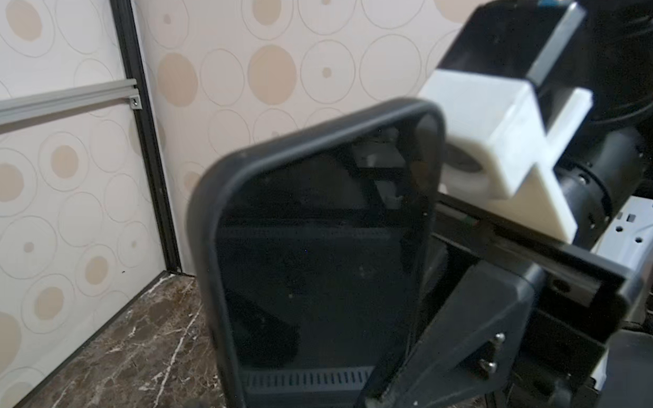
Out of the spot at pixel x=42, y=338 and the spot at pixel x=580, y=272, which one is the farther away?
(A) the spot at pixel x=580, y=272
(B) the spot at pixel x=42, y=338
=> B
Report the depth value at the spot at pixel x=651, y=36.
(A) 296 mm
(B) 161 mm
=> B
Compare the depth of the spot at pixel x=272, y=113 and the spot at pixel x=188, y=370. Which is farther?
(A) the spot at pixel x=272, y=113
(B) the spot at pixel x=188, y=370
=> A
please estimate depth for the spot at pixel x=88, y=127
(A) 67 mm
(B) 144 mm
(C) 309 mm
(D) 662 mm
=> D
